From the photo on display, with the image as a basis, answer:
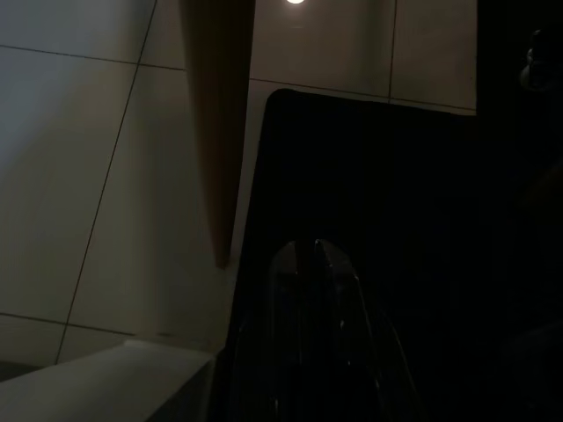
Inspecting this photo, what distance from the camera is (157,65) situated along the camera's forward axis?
80.3 cm

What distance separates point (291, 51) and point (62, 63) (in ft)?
1.726

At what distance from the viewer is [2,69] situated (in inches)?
30.76

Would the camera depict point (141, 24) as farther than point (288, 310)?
Yes

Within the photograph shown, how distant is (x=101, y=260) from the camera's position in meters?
0.696

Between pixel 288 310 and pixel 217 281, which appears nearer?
pixel 288 310

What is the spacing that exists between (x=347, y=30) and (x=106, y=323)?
0.832 meters

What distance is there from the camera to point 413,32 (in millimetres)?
850

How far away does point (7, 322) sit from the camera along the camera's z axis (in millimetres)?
658

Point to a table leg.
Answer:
(221, 132)

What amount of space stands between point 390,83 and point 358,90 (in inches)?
3.06

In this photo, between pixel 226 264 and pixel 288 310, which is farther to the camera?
pixel 226 264

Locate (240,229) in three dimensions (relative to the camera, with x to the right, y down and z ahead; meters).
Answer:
(-0.087, 0.034, 0.720)

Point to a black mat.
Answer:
(369, 176)

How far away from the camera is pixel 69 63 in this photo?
0.796m

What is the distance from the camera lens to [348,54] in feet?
2.722

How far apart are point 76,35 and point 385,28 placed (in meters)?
0.732

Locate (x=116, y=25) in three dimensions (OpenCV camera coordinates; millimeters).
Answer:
(-392, -441, 821)

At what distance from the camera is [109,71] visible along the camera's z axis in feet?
2.611
